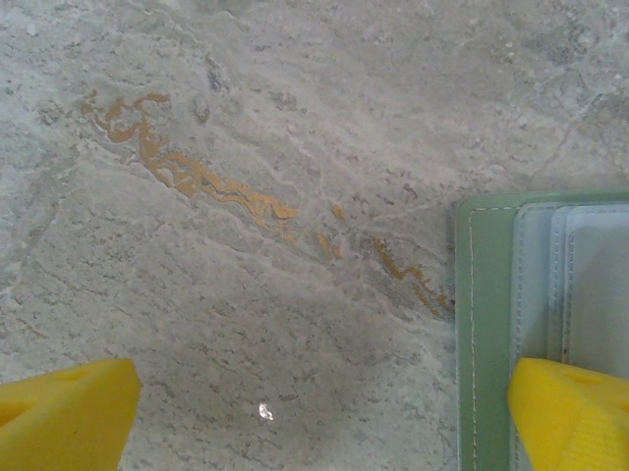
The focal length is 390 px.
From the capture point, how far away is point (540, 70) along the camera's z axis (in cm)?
9.5

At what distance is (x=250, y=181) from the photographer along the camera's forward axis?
10.6cm

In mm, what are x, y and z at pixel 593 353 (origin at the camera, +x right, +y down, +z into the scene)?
(67, 29, 94)

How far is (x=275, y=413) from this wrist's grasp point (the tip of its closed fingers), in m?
0.023

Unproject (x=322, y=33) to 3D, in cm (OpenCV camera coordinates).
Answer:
(0.1, -5.4, 10.2)

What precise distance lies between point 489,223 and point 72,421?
0.324ft

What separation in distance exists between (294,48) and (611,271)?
0.098 meters

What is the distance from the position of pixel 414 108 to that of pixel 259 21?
0.048 m

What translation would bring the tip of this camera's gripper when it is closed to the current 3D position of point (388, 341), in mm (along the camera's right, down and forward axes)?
(17, -7, 8)

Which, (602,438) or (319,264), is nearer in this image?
(602,438)

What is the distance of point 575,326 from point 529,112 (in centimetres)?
5.4

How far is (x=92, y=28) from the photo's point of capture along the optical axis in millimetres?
111

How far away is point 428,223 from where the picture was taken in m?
0.099

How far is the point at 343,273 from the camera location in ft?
0.337

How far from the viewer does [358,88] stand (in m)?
0.101

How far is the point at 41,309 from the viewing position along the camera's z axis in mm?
115

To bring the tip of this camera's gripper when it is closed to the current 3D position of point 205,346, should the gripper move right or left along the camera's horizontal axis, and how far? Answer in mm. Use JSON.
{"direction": "left", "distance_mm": 33}

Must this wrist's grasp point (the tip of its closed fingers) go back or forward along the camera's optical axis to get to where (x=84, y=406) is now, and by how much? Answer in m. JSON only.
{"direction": "back", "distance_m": 0.019}

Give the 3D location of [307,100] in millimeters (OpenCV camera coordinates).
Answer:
(-3, -36, 103)

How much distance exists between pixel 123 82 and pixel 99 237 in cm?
4.6

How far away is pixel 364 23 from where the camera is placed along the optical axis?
101mm

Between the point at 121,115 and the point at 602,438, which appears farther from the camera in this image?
the point at 121,115

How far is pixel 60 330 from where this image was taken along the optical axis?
115 mm

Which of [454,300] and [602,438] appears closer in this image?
[602,438]

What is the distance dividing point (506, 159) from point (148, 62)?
101 millimetres
